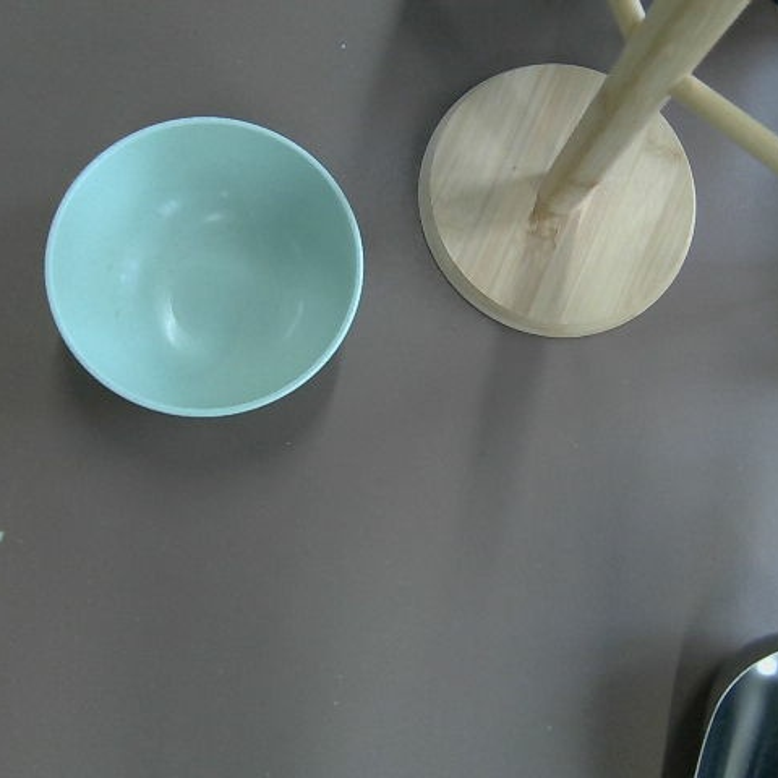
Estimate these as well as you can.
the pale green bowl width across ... 13.5 cm.
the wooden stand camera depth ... 37.8 cm.
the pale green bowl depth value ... 37.0 cm.
